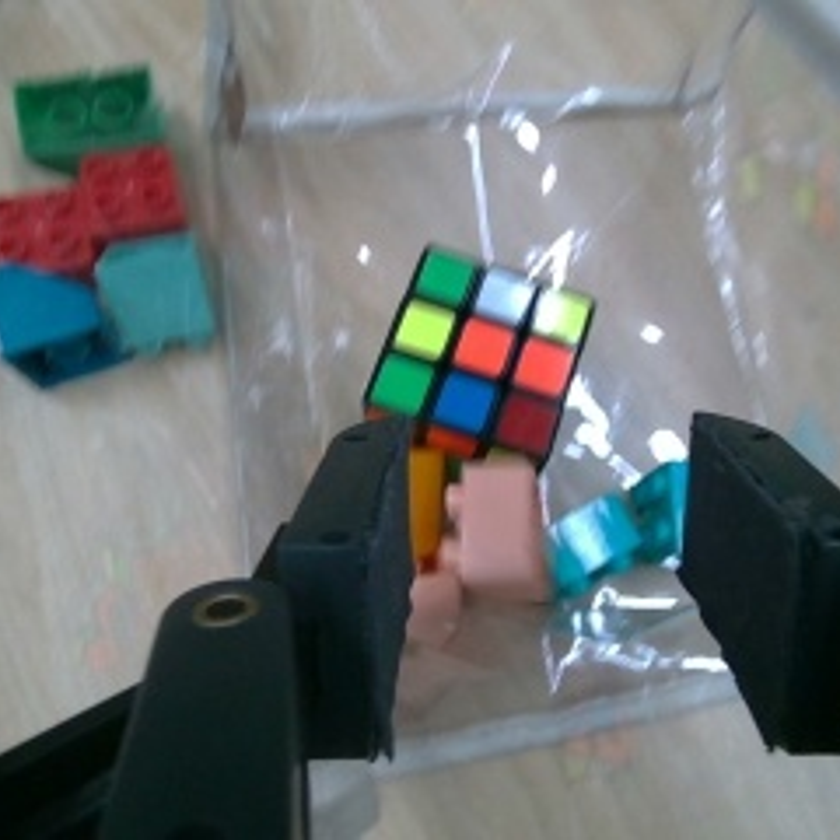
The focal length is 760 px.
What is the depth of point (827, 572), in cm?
7.1
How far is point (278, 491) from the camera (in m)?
0.261
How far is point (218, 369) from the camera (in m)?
0.272
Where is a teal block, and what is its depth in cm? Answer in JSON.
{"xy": [148, 271], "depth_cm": 24.9}
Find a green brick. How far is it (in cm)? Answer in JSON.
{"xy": [92, 113], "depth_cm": 27.2}
